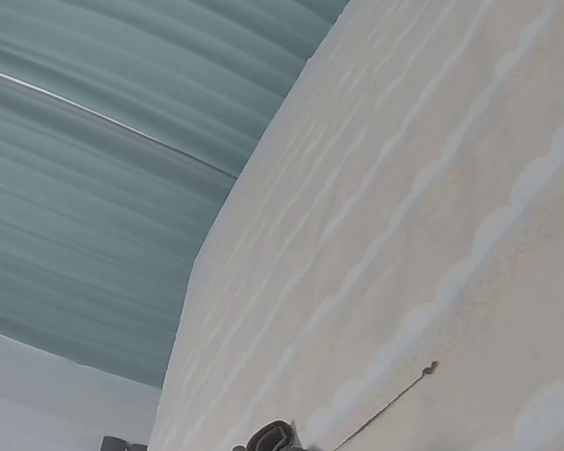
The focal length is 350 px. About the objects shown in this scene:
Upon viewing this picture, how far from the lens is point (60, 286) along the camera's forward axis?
1.89 metres

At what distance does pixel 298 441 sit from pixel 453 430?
0.385 feet

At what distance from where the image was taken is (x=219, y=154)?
164.1 cm

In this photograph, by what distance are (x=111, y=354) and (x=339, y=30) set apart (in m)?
2.22

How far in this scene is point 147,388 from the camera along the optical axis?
88.23 inches

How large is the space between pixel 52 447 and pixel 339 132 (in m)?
2.59

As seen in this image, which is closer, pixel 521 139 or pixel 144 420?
pixel 521 139

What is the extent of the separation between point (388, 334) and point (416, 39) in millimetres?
317

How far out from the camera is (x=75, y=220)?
5.674ft

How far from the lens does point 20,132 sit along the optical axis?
4.949 feet

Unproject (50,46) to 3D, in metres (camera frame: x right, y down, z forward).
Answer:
(-0.989, -0.808, 1.365)

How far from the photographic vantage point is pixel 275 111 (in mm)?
1564

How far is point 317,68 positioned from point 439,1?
587mm

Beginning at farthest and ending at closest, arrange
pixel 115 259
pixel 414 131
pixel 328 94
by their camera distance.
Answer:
pixel 115 259 → pixel 328 94 → pixel 414 131

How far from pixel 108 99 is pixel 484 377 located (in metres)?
1.73

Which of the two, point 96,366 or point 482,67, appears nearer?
point 482,67

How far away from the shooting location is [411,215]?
0.20 m

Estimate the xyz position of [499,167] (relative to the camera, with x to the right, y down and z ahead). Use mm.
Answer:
(102, -32, 154)

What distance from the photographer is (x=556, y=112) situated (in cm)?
13.6

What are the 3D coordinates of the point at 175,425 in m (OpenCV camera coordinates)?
(-0.195, 0.332, 0.535)

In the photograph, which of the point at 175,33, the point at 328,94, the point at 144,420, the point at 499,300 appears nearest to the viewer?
the point at 499,300

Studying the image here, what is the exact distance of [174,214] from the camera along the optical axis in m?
1.76

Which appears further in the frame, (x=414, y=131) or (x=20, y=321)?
(x=20, y=321)
